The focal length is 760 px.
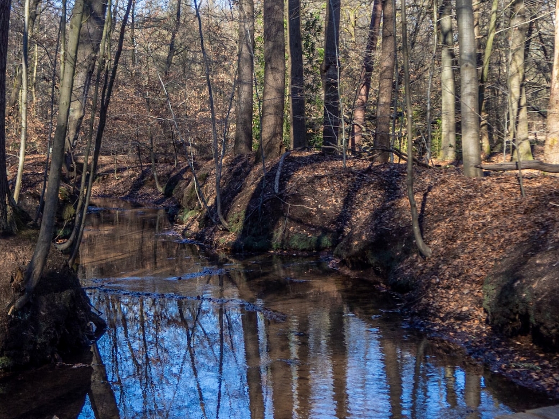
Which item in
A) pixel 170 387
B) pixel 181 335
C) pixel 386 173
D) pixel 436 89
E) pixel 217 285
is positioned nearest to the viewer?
pixel 170 387

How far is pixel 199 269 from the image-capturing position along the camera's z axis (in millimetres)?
16880

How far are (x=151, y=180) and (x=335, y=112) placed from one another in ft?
41.5

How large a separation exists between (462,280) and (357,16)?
26.0 m

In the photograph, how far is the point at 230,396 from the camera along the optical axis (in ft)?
28.6

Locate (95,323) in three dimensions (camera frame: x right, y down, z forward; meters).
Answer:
(-2.91, 1.81, 11.70)

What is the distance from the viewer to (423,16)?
24118 mm

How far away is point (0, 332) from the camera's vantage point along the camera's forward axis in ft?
31.3

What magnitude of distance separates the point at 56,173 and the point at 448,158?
55.2ft

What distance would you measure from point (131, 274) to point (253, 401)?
8199 millimetres

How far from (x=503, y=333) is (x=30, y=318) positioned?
6.55 meters

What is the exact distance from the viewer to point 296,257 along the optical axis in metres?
18.8

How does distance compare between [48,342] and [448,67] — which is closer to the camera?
[48,342]

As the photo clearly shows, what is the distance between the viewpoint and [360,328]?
11763 millimetres

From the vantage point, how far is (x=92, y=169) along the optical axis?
11.1 m

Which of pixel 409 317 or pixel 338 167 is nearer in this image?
pixel 409 317

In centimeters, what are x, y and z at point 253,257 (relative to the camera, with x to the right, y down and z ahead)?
(-65, 120, 1880)

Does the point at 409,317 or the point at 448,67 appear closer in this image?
the point at 409,317

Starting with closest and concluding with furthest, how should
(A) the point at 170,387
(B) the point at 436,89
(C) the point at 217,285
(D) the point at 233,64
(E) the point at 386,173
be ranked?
1. (A) the point at 170,387
2. (C) the point at 217,285
3. (E) the point at 386,173
4. (B) the point at 436,89
5. (D) the point at 233,64

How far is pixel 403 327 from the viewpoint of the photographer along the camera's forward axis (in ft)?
38.8

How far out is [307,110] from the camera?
30046mm

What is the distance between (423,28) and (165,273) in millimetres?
22805

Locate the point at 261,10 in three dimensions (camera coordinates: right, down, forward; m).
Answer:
(-0.74, -7.57, 29.24)
